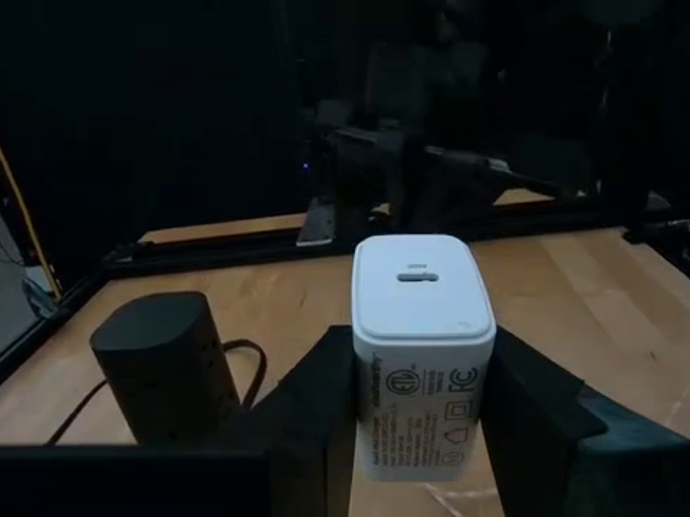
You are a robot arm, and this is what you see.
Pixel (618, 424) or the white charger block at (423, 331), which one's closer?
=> Pixel (618, 424)
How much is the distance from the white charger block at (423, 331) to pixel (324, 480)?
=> Approximately 3.2 cm
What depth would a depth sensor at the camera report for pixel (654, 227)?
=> Approximately 60.0 cm
